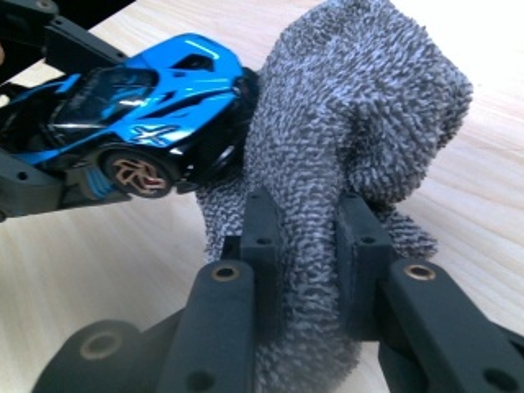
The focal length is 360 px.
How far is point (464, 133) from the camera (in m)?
0.221
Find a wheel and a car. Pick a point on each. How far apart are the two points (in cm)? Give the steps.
Wheel: at (138, 176), depth ≈ 11.2 cm
Car: at (131, 128), depth ≈ 10.7 cm
Gap across the image ≈ 1.4 cm
Depth gap = 11.2 − 10.7 = 0.5 cm
Distance = √(gap across the image² + depth gap²) = √(1.4² + 0.5²) = 1.5 cm
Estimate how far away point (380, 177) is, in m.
0.092
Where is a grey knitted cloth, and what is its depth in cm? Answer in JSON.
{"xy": [365, 92], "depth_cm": 8.6}
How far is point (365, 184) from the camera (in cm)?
9.4
